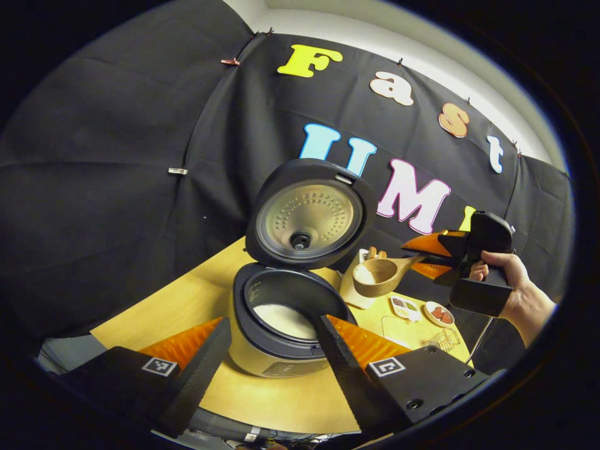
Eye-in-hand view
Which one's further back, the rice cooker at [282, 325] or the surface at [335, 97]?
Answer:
The surface at [335, 97].
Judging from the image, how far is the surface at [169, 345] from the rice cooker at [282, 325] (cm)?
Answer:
Approximately 32.5 cm.
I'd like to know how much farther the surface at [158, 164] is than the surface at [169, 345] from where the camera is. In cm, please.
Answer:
Approximately 55.9 cm.
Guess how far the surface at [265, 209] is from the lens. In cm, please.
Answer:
Approximately 32.5 cm.
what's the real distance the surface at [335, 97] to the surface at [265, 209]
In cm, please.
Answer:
Approximately 81.6 cm.
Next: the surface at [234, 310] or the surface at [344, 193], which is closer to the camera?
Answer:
The surface at [234, 310].
